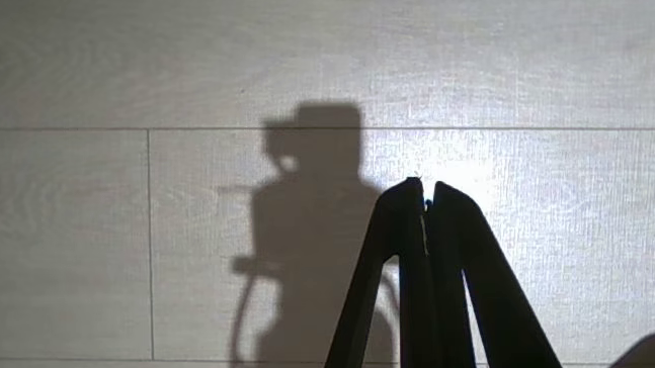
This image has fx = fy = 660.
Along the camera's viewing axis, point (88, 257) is 57.4cm out.
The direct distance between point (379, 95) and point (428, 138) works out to 5.4cm.
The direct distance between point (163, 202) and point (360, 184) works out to 16.6cm.
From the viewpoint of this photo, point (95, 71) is 57.1cm away.
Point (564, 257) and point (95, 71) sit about 41.9cm from each other.
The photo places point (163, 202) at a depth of 56.8cm.
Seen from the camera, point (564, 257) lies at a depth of 54.0cm.
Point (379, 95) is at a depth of 55.3cm.
